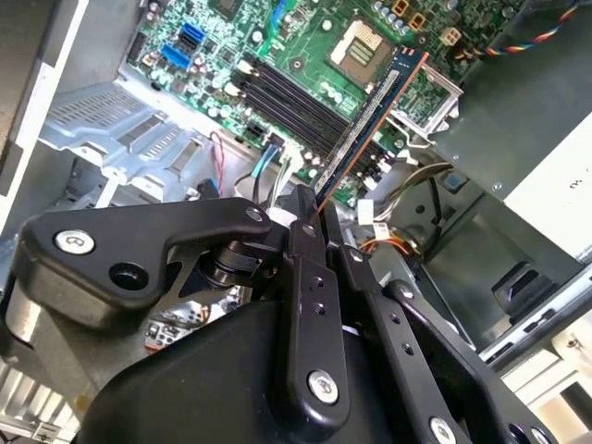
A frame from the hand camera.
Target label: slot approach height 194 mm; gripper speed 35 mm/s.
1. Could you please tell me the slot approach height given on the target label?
The slot approach height is 194 mm.
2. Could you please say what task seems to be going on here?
Installing or removing a RAM stick
3. distance from camera to the ram at pixel (370, 115)?
13.9 centimetres
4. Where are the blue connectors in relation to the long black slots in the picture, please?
Above and to the left
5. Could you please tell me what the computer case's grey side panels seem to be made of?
Metal
6. How far apart are the spot at (27, 20) and the spot at (499, 115) in real space, point to point?
28.5 centimetres
